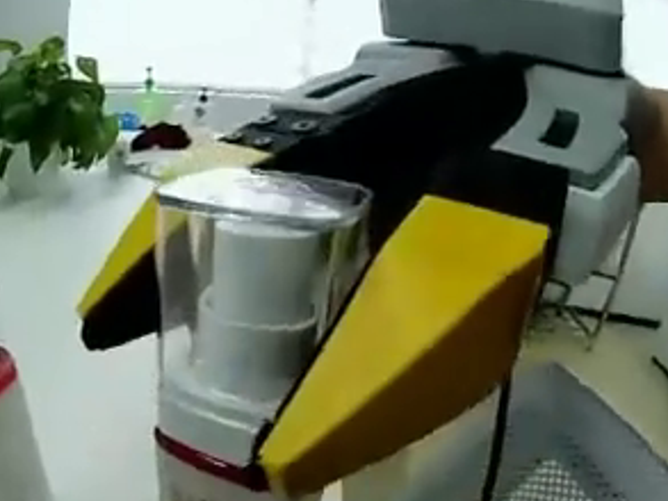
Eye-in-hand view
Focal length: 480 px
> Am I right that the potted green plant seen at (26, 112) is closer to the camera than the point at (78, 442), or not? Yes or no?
No.
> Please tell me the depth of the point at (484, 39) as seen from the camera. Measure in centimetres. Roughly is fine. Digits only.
13
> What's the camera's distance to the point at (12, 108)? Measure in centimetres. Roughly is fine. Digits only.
71
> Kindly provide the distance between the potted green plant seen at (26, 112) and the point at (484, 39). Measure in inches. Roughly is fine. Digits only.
34
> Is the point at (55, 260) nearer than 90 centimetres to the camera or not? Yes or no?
Yes.
